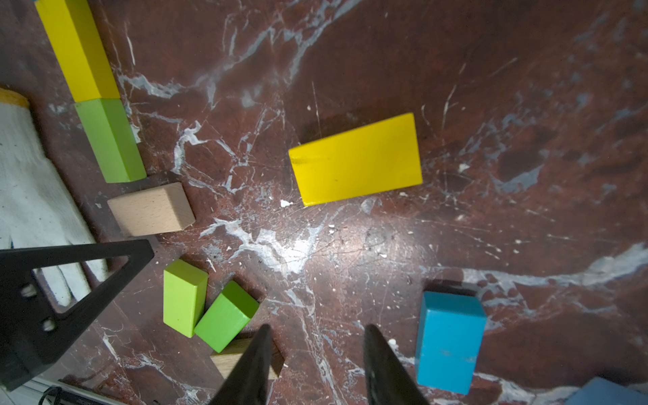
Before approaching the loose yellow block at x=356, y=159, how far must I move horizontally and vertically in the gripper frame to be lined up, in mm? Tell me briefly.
You'd move 18 millimeters to the right and 56 millimeters up.

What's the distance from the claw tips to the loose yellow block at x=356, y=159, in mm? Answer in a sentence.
The loose yellow block at x=356, y=159 sits 74 millimeters from the gripper's fingertips.

